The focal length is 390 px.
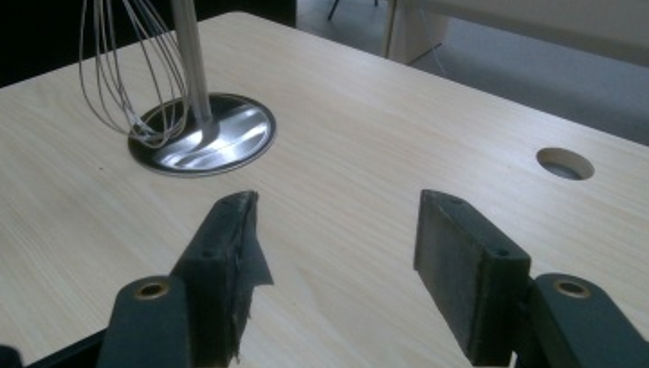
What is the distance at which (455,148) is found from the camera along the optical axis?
0.393 meters

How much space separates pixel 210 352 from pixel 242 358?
174mm

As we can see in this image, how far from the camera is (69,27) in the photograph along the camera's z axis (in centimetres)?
84.7

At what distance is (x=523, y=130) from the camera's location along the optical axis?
42.3 centimetres

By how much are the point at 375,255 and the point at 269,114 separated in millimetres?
204

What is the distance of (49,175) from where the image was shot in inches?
13.20

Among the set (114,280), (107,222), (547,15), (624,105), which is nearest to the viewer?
(114,280)

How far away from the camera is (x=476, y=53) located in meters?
2.142

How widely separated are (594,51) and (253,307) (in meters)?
1.563

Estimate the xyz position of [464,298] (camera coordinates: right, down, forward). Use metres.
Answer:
(0.027, 0.022, 0.076)

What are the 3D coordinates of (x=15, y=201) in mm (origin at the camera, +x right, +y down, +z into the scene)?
(-259, 14, 311)

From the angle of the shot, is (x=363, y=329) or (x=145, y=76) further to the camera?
(x=145, y=76)

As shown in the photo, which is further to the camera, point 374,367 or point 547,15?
point 547,15

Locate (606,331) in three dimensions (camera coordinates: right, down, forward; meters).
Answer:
(0.040, 0.021, 0.057)

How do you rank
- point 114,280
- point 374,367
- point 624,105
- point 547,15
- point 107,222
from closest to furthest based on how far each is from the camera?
1. point 374,367
2. point 114,280
3. point 107,222
4. point 547,15
5. point 624,105

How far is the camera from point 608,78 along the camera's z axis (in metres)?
1.989

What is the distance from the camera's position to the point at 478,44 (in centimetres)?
223.5

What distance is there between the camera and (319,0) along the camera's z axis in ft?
8.491

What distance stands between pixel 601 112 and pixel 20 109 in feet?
6.678

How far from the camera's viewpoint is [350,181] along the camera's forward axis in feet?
1.144

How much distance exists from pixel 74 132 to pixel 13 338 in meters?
0.227

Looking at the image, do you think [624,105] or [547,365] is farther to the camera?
[624,105]

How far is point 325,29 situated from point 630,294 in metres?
2.189
